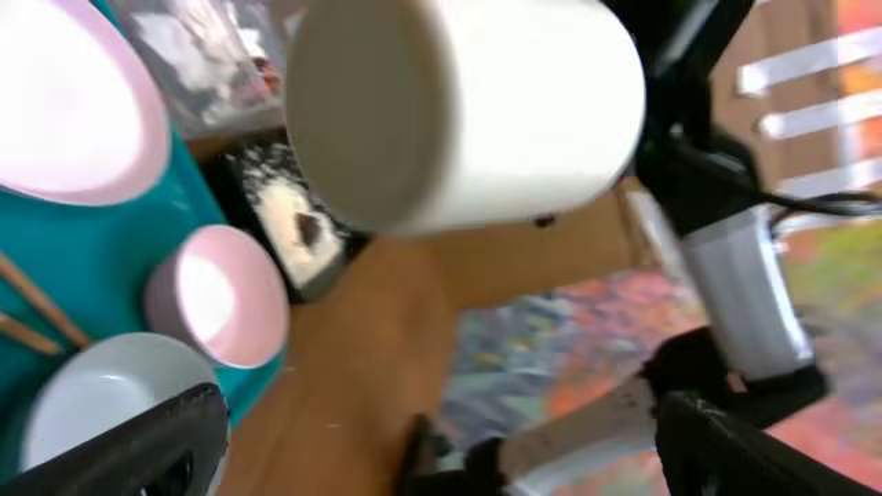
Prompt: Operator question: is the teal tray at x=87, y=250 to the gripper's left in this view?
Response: yes

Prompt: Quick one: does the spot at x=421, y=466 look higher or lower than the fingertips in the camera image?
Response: In the camera image, the spot at x=421, y=466 appears lower than the fingertips.

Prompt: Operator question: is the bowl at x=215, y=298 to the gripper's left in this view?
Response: yes

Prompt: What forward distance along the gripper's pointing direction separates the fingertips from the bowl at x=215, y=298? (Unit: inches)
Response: 11 inches or so.

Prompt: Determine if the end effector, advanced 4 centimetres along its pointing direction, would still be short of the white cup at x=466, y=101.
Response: no

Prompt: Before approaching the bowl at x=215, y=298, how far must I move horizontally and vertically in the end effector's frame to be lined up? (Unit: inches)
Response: Move 8 inches to the left and 6 inches down.

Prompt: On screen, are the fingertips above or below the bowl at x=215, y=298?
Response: The fingertips appear below the bowl at x=215, y=298 in the photo.

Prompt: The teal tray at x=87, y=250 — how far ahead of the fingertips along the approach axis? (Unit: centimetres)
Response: Approx. 20 centimetres.

